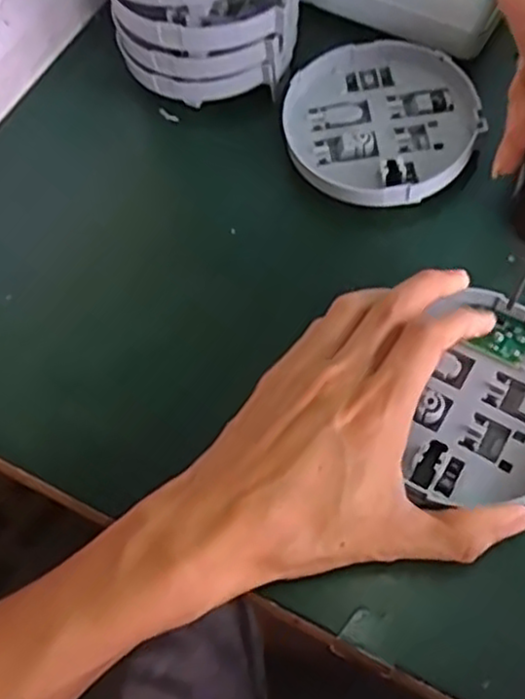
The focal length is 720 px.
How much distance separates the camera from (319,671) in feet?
2.221

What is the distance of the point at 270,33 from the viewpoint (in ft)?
1.261

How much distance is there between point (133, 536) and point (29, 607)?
0.165 feet

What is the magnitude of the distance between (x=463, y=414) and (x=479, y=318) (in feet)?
0.143

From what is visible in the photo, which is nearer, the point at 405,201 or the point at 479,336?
the point at 479,336

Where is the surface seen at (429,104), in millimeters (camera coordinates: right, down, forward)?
(94, -137, 399)

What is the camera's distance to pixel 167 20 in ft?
1.235

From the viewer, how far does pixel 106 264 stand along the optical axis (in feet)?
1.986

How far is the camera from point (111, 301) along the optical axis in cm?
62.1

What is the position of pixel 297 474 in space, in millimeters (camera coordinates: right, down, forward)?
(14, 49, 281)

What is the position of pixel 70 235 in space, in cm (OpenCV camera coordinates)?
(-15.1, -9.0, 57.6)

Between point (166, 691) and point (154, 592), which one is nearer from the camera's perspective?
point (154, 592)

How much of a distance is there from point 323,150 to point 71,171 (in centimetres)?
22.3

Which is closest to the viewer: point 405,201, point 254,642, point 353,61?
point 405,201

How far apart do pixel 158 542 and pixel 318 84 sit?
0.894ft

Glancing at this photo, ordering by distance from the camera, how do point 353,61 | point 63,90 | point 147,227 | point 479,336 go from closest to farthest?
point 479,336 < point 353,61 < point 63,90 < point 147,227

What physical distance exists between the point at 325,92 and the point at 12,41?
0.179 m

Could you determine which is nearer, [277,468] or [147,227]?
[277,468]

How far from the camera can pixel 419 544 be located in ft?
0.946

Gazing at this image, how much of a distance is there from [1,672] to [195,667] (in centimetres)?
26.2

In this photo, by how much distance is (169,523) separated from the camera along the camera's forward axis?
28.6 cm

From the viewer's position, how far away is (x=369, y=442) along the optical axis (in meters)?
0.281

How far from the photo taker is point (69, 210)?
55.9 centimetres
